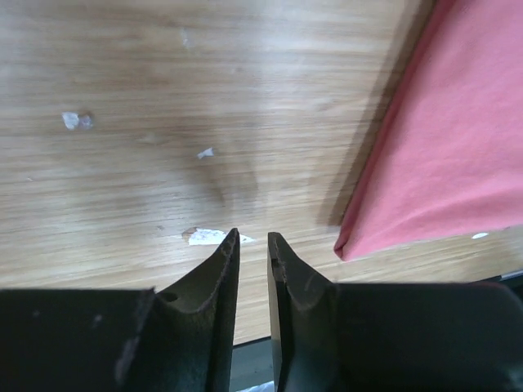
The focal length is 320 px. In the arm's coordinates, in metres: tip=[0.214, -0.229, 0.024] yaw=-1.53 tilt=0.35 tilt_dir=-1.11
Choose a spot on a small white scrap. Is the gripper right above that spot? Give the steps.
Small white scrap: at (204, 236)
Spot straight below the gripper: (246, 217)
Offset right in the picture: about -0.021 m
Offset up in the picture: about -0.007 m
Picture right, in the arm's axes = (cos(yaw), sin(yaw)) = (cos(-1.53), sin(-1.53)) = (0.041, -0.999)
Picture up, in the arm's axes = (-sin(yaw), cos(yaw)) = (0.999, 0.041)
Move = offset right * picture right + offset up * picture up = -0.021 * (0.041, -0.999) + (-0.007) * (0.999, 0.041) = (-0.008, 0.021) m
Target = tip + move = (0.214, -0.229) + (-0.008, 0.021) = (0.206, -0.208) m
Distance to move = sqrt((-0.008)^2 + 0.021^2) = 0.022 m
Lined up (within 0.02 m)? 0.022 >= 0.02, so no
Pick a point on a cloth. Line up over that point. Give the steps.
Cloth: at (442, 175)
Spot straight below the gripper: (246, 217)
Offset right in the picture: about 0.108 m
Offset up in the picture: about 0.008 m
Picture right, in the arm's axes = (cos(yaw), sin(yaw)) = (cos(-1.53), sin(-1.53)) = (0.041, -0.999)
Picture up, in the arm's axes = (-sin(yaw), cos(yaw)) = (0.999, 0.041)
Move = offset right * picture right + offset up * picture up = 0.108 * (0.041, -0.999) + 0.008 * (0.999, 0.041) = (0.012, -0.108) m
Target = tip + move = (0.214, -0.229) + (0.012, -0.108) = (0.226, -0.337) m
Distance to move = sqrt(0.012^2 + (-0.108)^2) = 0.109 m
Lined up to begin with (within 0.02 m)? 0.109 >= 0.02, so no
